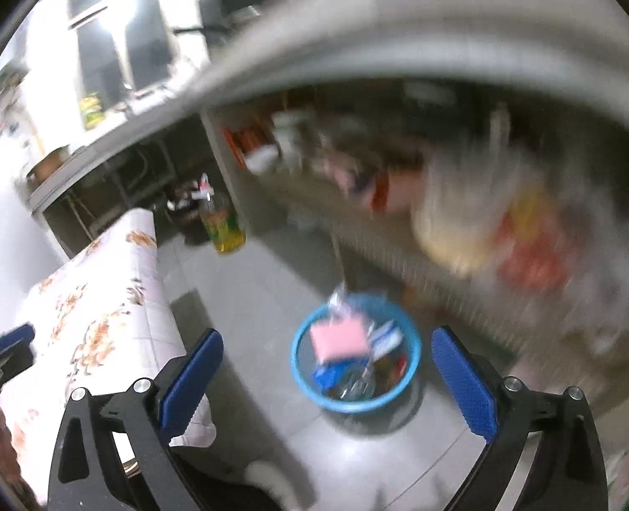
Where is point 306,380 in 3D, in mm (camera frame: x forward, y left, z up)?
(455, 17, -238)

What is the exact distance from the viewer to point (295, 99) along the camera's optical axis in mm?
975

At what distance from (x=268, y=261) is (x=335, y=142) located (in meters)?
0.60

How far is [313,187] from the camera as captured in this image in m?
0.68

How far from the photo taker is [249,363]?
0.72 m

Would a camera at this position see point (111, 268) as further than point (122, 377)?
Yes

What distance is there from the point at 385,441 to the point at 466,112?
2.678 ft

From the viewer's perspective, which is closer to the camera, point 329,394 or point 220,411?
point 329,394

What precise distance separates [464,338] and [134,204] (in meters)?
1.67

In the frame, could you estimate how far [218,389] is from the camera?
2.191 feet

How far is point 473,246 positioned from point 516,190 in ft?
0.36

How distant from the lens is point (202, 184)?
3.345 feet

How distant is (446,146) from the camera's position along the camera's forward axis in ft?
1.82

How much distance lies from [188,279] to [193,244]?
28.4cm

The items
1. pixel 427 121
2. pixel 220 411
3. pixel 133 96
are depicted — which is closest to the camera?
pixel 427 121

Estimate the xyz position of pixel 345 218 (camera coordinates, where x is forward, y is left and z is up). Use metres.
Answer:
(0.545, -0.066, 0.079)

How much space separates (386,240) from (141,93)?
5.774 ft

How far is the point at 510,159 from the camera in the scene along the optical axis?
0.963 ft

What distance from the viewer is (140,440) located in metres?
0.04

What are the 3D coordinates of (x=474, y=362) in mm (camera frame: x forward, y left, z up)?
(75, -58, -39)

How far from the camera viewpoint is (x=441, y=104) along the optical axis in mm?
486

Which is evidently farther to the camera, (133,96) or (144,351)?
(133,96)

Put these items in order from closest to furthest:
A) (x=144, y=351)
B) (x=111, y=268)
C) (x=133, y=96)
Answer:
(x=144, y=351) → (x=111, y=268) → (x=133, y=96)
